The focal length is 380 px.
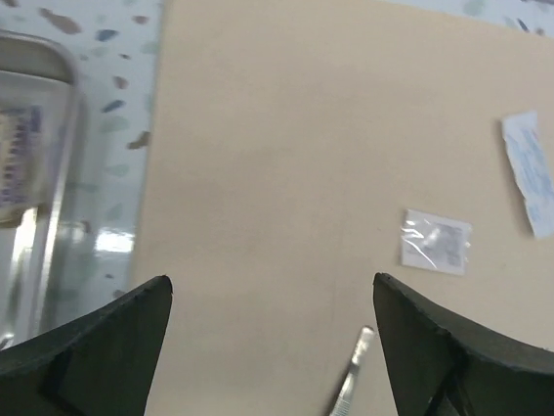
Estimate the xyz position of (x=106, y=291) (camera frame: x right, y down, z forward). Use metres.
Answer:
(-0.122, 0.059, 0.274)

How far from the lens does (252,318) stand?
11.25 inches

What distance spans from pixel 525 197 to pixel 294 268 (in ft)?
0.746

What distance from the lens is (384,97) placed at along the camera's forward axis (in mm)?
333

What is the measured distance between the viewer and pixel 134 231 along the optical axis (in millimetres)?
284

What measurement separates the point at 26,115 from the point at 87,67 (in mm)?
59

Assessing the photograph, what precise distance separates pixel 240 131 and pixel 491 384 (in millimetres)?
268

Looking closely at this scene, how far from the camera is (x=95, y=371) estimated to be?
0.292ft

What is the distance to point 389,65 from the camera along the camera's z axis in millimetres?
339

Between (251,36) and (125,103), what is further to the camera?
(251,36)

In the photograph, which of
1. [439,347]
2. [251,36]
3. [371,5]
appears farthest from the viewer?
[371,5]

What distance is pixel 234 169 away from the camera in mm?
300

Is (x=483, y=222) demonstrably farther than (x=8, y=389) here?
Yes

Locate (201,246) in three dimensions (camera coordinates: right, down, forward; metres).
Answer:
(-0.056, 0.029, 0.287)

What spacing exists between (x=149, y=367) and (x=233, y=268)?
16.7 cm

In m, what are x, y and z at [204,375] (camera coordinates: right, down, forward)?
(-0.052, 0.121, 0.275)

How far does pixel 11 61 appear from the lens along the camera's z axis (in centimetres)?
27.0

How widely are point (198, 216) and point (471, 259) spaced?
9.31 inches

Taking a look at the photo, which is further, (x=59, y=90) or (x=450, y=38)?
(x=450, y=38)

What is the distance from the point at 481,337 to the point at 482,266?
0.282m

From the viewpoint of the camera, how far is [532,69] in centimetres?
37.0

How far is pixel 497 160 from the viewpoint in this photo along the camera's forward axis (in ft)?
1.136

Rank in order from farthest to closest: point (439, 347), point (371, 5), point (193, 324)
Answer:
1. point (371, 5)
2. point (193, 324)
3. point (439, 347)
